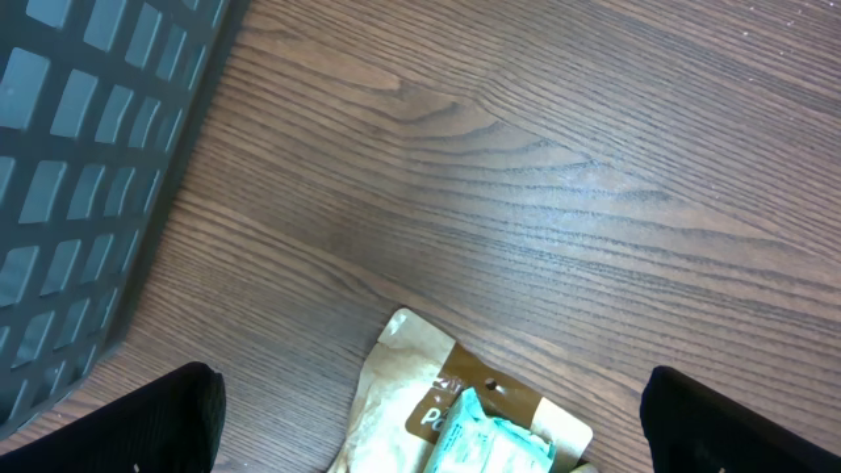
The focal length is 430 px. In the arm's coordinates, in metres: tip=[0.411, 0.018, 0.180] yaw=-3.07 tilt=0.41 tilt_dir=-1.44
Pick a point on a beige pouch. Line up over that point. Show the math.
Beige pouch: pixel (422, 368)
Going straight down, the gripper lands at: (428, 276)
Error right in the image ~ -0.003 m
Error up in the image ~ -0.056 m
Image right, in the arm's axes = (cos(yaw), sin(yaw)) = (cos(-3.07), sin(-3.07)) = (-0.997, -0.072)
Image up, in the arm's axes = (-sin(yaw), cos(yaw)) = (0.072, -0.997)
Move = error right * image right + error up * image up = -0.003 * (-0.997, -0.072) + (-0.056) * (0.072, -0.997) = (-0.001, 0.056) m
Goal = tip + move = (0.411, 0.018) + (-0.001, 0.056) = (0.410, 0.074) m
Distance to move = sqrt((-0.001)**2 + 0.056**2) = 0.056 m
Lined up before moving (within 0.02 m)? 0.056 >= 0.02, so no
